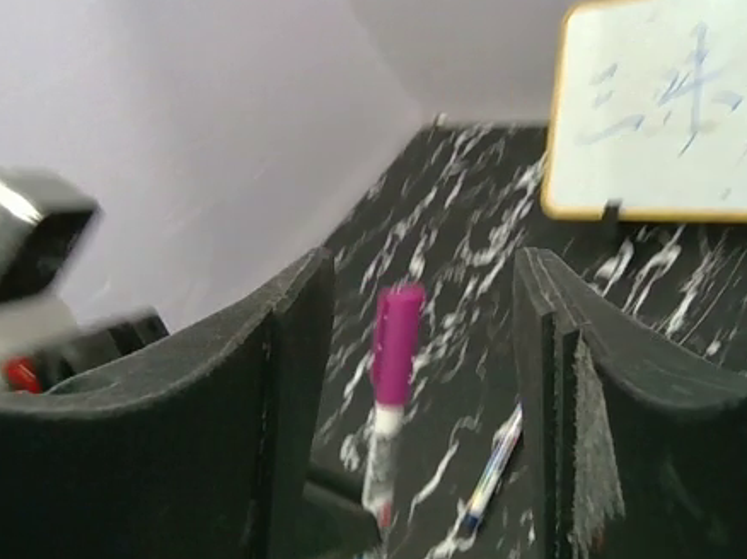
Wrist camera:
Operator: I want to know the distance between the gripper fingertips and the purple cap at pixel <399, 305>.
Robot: Approximately 8 cm.
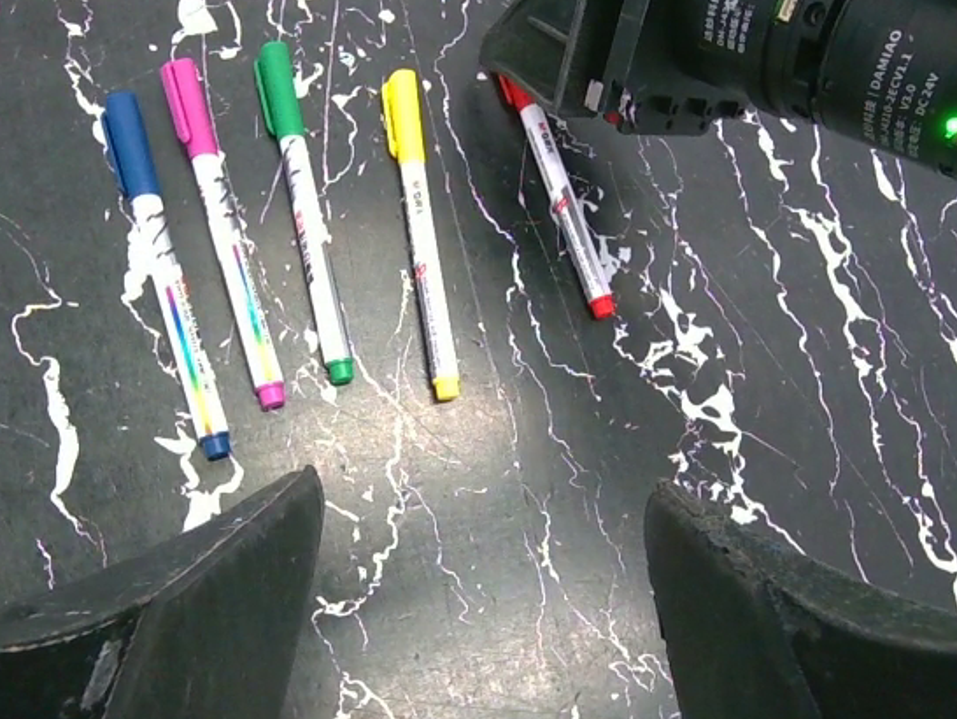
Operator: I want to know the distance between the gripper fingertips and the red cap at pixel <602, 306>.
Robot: Approximately 17 cm.
